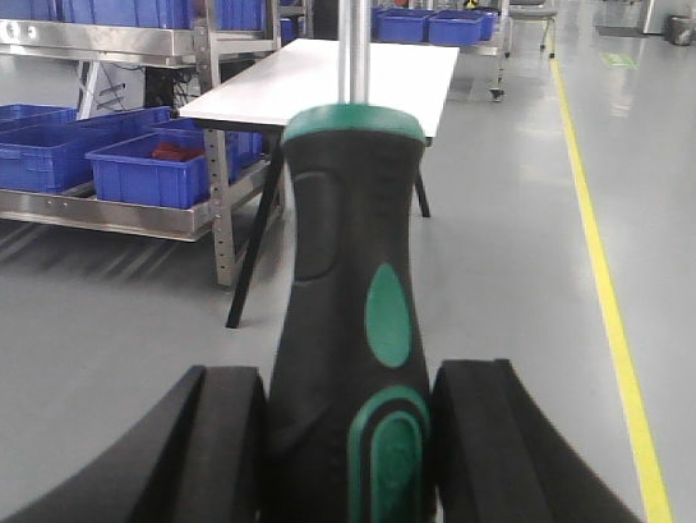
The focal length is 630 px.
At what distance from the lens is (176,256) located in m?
2.370

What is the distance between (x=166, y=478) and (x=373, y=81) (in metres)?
1.916

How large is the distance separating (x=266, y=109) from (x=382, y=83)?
0.425 metres

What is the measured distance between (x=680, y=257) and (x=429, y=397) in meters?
2.668

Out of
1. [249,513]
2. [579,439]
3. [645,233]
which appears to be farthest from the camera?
[645,233]

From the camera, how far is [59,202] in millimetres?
1965

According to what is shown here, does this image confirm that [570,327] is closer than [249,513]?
No

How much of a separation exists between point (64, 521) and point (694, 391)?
6.517 ft

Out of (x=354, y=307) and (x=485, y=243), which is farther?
(x=485, y=243)

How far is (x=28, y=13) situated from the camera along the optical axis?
1942mm

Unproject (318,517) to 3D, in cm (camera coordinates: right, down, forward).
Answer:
(-0.4, 3.8, 9.5)

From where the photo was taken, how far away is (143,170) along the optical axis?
188.0 cm

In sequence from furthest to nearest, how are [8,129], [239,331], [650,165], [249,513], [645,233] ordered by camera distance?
[650,165] > [645,233] > [8,129] > [239,331] > [249,513]

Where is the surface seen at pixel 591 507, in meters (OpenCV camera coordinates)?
(0.029, 0.029, 0.076)

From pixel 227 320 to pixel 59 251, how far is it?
33.38 inches

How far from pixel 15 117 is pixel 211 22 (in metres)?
1.377

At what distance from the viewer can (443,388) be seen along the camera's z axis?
102 mm

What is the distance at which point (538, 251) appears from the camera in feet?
8.064

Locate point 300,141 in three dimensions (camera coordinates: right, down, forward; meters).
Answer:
(-0.008, -0.021, 0.111)

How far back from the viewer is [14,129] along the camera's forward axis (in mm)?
2222

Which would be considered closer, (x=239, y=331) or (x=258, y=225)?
(x=258, y=225)

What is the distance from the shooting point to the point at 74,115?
2688mm

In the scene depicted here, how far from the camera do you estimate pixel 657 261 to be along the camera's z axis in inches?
95.02
